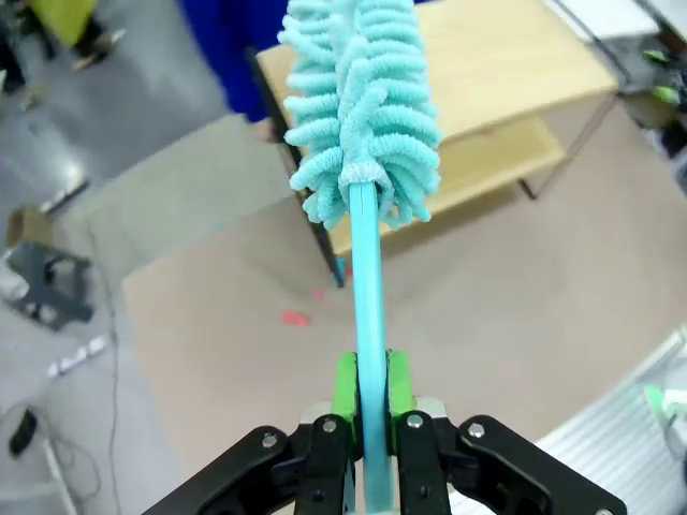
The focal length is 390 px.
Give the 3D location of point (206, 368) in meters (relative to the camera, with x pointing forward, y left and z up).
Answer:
(0.631, 0.245, -0.180)

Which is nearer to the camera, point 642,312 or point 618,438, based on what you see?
point 642,312

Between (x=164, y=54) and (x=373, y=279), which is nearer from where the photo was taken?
(x=373, y=279)

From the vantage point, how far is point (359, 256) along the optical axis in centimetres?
13.1

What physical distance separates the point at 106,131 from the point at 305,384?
7.003 feet

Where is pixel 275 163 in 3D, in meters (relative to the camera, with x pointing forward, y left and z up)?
(1.742, 0.335, 0.465)

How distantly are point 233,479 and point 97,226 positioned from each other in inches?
83.53

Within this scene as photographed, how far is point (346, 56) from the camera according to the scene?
5.06 inches

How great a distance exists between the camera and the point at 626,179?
0.690 metres

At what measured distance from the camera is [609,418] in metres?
0.681

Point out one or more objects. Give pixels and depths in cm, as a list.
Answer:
- teal duster (360,97): 12.8 cm

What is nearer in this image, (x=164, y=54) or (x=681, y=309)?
(x=681, y=309)

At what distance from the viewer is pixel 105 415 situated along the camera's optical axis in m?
1.443

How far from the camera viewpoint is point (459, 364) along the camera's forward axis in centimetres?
60.8

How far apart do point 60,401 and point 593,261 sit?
216.8 cm

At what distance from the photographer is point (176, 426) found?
1.974ft

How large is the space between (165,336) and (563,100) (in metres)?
0.711

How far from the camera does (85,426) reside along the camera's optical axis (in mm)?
1428
